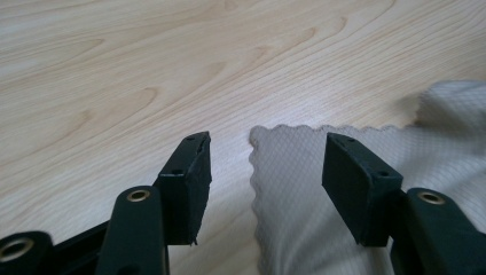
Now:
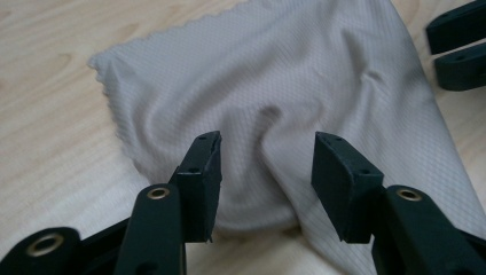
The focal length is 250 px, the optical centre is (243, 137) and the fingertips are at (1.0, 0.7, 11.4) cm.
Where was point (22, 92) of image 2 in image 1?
[108, 125]
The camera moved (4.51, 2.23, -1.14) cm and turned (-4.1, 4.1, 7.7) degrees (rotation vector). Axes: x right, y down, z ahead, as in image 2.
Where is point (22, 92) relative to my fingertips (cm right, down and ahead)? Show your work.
In image 1: (108, 125)
Lens distortion: small
With the camera's turn undone = (108, 125) rotated by (4.1, -4.1, -7.7) degrees = (82, 126)
Disparity in x = 82 - 22 = 60 px
Pixels from centre = 82 - 243 = -161 px
Depth = (focal length * move right - pixels from centre * move ahead) / disparity = (250 * 4.51 - (-161) * (-1.14)) / 60 = (1127.5 - 183.54) / 60 = 943.96 / 60 = 15.7 cm
Right of the camera = (x - centre x) * depth / focal length = (22 - 243) * 15.7 / 250 = -13.9 cm
Down from the camera = (y - centre y) * depth / focal length = (92 - 137) * 15.7 / 250 = -2.8 cm
From the fingertips = (right, down, depth) - fingertips = (-13.9, -2.8, 15.7) - (1.0, 0.7, 11.4) = (-14.9, -3.5, 4.3) cm
Is that point where the fingertips would close? no
